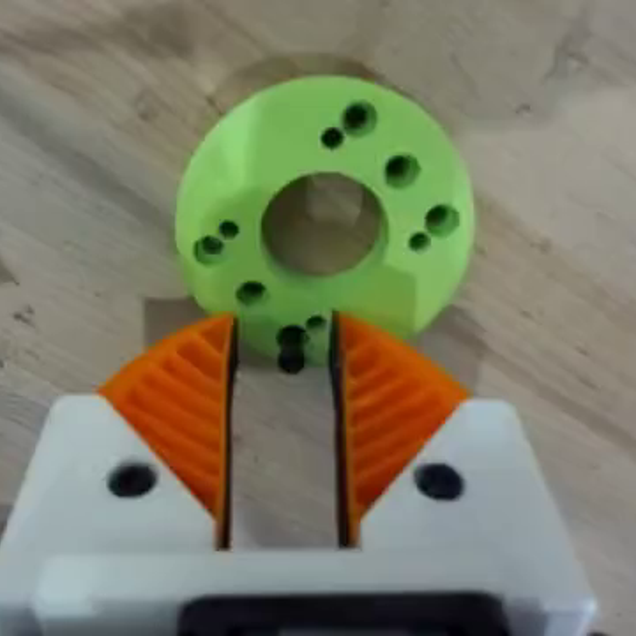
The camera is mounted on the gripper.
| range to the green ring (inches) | 7 |
